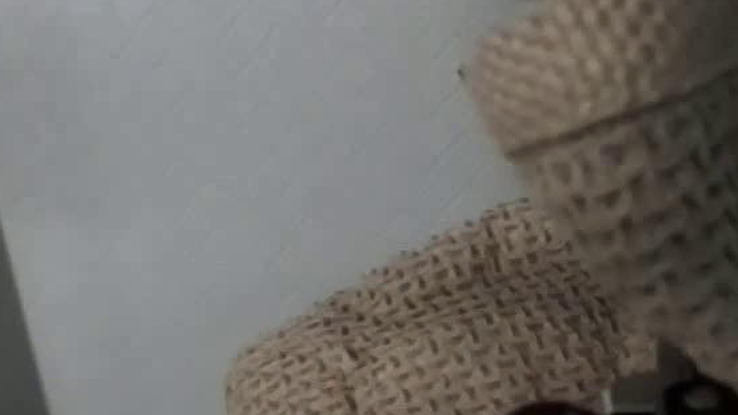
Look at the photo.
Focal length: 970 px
State how much farther from the camera point 259,192 is than point 691,330. (Unit: cm)
12.4
How far off is the brown towel @ 677,220 from whoever took this picture, in cm?
12.0
How much is the distance from the brown towel @ 677,220 to point 155,240, in cm?
16.5
Are the camera and point 218,18 separated by more than 49 centimetres?
no
